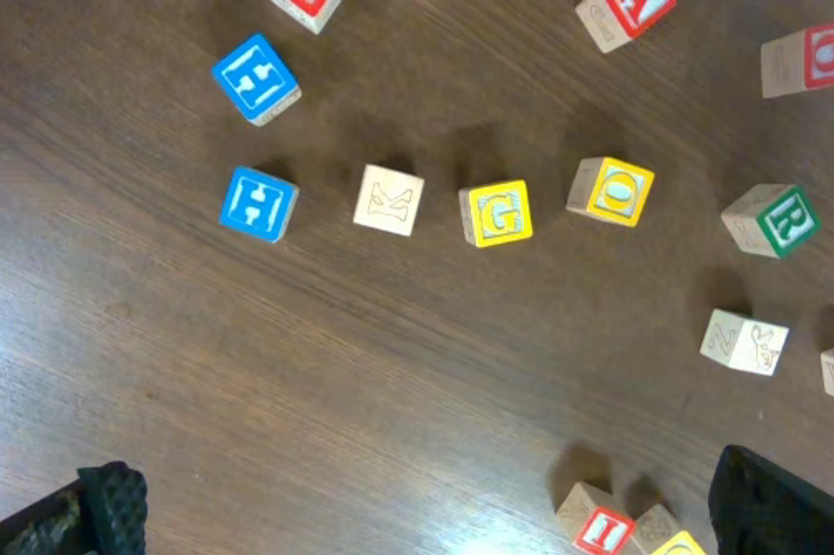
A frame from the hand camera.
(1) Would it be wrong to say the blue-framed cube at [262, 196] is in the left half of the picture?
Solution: no
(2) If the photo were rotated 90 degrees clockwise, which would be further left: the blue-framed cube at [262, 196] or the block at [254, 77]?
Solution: the blue-framed cube
